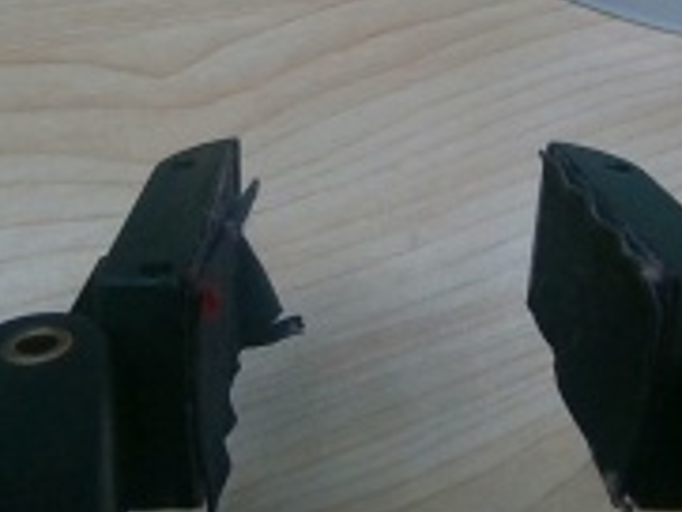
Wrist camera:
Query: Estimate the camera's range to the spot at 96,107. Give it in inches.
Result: 6.8 in
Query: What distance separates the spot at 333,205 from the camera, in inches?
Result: 6.6 in
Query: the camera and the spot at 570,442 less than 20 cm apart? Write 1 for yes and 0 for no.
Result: 1
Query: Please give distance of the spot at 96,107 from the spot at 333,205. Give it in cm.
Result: 5.6 cm
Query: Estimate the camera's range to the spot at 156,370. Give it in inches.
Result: 3.0 in
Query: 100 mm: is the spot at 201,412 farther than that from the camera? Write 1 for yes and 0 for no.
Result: 0
